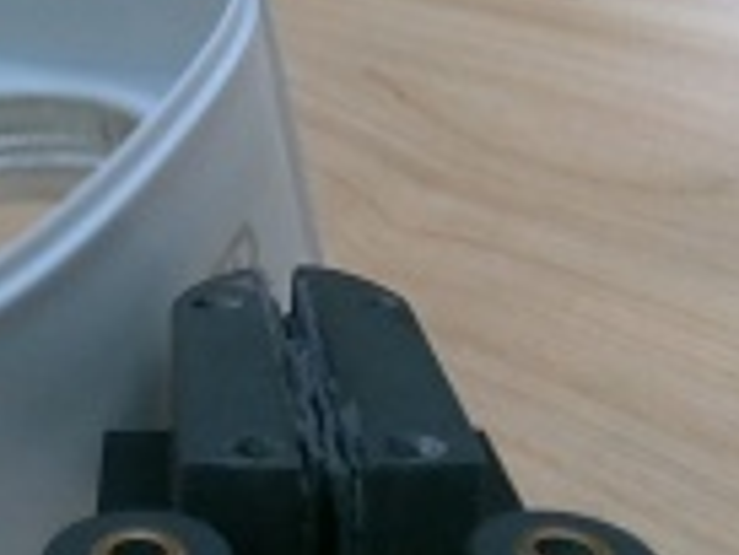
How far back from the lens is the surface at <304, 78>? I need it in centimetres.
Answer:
30.8 cm
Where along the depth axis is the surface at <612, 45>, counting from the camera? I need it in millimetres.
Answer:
301 mm
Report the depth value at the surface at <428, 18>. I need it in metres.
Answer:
0.326 m
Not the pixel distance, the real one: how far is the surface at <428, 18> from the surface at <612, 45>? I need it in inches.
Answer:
2.0 in
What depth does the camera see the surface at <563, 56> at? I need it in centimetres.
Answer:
30.0 cm
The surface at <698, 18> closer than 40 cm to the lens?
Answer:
Yep
